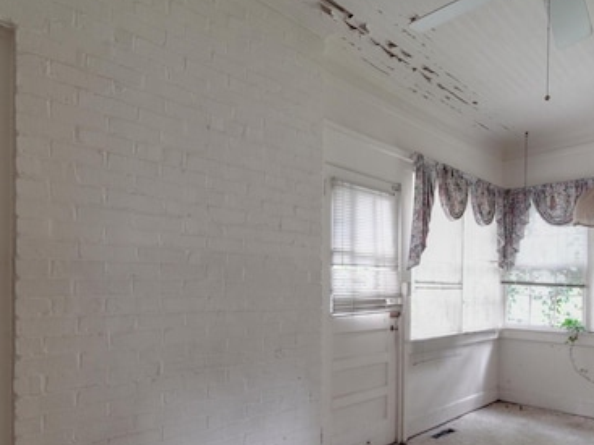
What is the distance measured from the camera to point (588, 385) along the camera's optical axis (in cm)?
407

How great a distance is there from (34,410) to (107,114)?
1.24 metres

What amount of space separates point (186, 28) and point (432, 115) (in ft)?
8.04

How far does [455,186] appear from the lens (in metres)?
4.13

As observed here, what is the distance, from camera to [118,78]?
6.74 feet

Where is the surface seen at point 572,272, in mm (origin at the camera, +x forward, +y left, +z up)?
(4368, -2886, -538)

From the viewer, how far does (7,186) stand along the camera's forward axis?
1.79 meters

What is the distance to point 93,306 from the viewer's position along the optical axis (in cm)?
184

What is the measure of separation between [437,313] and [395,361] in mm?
730

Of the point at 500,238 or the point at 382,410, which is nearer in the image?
the point at 382,410

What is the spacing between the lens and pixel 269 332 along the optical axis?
2438mm

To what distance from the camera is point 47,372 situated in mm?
1699

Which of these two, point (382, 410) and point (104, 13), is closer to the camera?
point (104, 13)

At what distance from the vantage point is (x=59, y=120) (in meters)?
1.87

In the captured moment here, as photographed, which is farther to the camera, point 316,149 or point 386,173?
point 386,173

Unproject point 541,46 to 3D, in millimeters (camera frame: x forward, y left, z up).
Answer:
(3030, -1644, 1151)

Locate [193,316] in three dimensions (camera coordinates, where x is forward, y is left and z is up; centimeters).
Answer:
(214, 51, -48)

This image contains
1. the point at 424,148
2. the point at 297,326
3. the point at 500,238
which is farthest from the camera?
the point at 500,238

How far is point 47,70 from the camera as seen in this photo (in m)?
1.87

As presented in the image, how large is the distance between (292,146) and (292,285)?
32.8 inches

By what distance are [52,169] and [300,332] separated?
1520 millimetres

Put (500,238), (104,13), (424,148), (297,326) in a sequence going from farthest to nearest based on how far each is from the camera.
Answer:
1. (500,238)
2. (424,148)
3. (297,326)
4. (104,13)

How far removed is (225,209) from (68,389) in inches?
43.3
